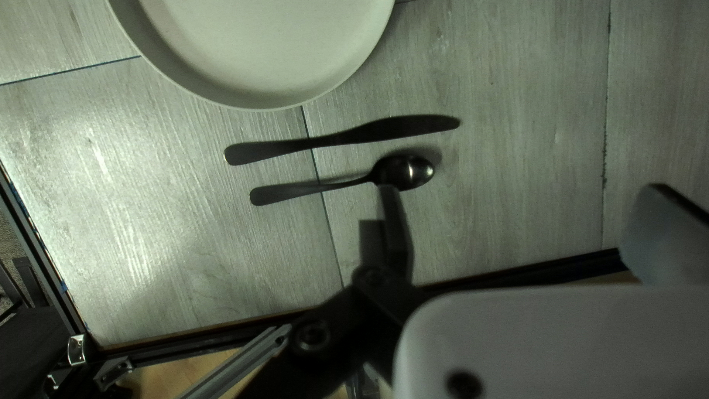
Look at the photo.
Does the gap between the lens and the spot at pixel (484, 190) exceed 20 centimeters? (Y/N)
Answer: Y
How far does the camera sit from the spot at pixel (401, 263), in centimetres?
Answer: 11.3 centimeters, roughly.
Give the 3D distance separating the spot at pixel (200, 299) and the spot at pixel (401, 263). Measure in centimetres.
Answer: Roughly 41.8 centimeters.
How far apart, point to point, are the spot at pixel (190, 133) and the spot at pixel (185, 360), in centimetres?
Answer: 28.9 centimeters
How far is the spot at pixel (484, 190) from the spot at pixel (106, 304), in centimetres?
Answer: The distance is about 45.6 centimeters.
If I'm looking through this camera, how far away is the spot at pixel (141, 191), in centimetres?
Answer: 42.1 centimeters.
Give me the depth of the spot at pixel (200, 299). Measure in centimetres.
Answer: About 47.1 centimeters.
Checking: how far is the spot at pixel (190, 133) from my camera right now, in centimetres?
Answer: About 40.2 centimeters from the camera.
